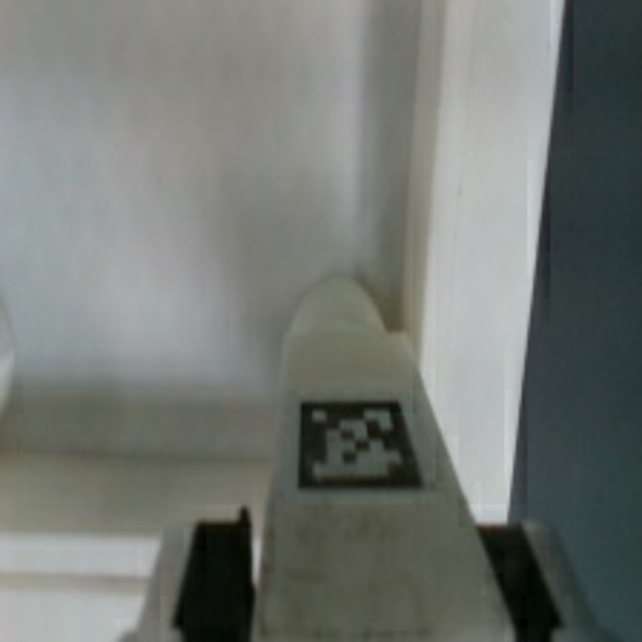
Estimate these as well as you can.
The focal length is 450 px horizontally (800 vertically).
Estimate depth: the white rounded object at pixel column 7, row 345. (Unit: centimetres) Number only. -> 13.1
